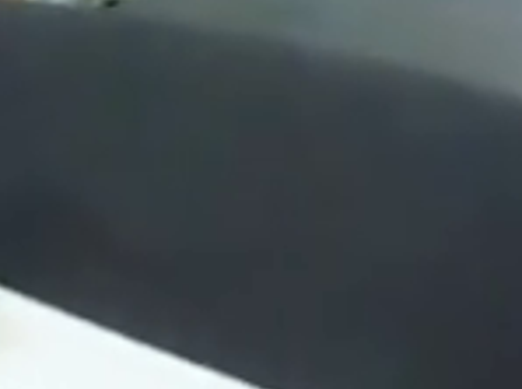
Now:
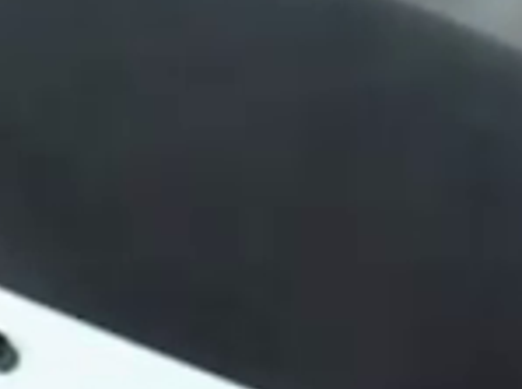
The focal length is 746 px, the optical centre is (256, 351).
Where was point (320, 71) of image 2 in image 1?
[478, 175]
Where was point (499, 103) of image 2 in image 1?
out of view
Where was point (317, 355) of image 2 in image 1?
out of view
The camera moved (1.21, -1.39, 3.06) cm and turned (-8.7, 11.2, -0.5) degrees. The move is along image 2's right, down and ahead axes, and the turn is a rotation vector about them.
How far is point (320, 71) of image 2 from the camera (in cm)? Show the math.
In image 1: (478, 175)
Lens distortion: too large to triangulate
Depth ~ 26.1 cm
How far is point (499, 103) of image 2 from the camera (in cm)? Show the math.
In image 1: out of view, so can't triangulate
Depth ~ 26.0 cm
